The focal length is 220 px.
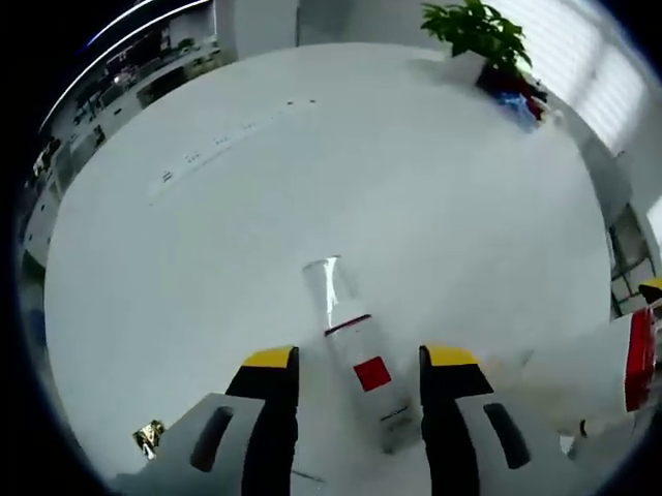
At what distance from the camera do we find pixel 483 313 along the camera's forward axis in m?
0.15

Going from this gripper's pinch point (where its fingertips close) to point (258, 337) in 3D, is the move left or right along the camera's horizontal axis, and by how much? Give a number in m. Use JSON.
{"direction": "left", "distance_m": 0.060}

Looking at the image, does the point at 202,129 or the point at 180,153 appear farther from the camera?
the point at 202,129

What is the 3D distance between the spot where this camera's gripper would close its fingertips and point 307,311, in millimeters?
34

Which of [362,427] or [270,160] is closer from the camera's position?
[362,427]

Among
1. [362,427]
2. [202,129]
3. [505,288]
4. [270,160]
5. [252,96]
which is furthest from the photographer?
[252,96]

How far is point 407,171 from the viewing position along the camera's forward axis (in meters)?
0.21

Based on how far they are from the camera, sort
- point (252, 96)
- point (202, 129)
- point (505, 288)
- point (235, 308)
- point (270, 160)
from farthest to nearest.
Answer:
point (252, 96) → point (202, 129) → point (270, 160) → point (505, 288) → point (235, 308)

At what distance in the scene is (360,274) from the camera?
155 mm

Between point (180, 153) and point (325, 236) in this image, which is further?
point (180, 153)

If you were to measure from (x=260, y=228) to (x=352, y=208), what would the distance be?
0.254 ft

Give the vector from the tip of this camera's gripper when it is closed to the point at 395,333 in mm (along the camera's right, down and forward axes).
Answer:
(31, 2, 14)

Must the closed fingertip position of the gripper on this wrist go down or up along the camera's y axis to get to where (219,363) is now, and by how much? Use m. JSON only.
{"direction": "down", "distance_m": 0.023}

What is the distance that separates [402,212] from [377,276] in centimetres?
6.5

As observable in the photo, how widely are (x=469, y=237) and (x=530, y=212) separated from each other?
5.43 inches

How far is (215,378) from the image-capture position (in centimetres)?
10.9

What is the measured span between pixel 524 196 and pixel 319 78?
421 millimetres

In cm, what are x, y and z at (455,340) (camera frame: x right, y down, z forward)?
(7.5, 6.3, 13.9)

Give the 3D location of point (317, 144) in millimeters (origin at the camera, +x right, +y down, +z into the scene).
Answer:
(-39, -121, 216)

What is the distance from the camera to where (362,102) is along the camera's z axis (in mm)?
277

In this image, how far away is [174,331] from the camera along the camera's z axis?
118 millimetres

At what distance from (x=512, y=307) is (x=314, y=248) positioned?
179 mm

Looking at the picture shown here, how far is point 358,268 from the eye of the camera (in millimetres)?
157

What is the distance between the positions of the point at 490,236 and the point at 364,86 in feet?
1.12

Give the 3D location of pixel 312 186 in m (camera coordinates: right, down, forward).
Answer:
(-0.035, -0.061, 0.187)

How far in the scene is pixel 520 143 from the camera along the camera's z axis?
32.0 cm

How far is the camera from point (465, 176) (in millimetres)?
222
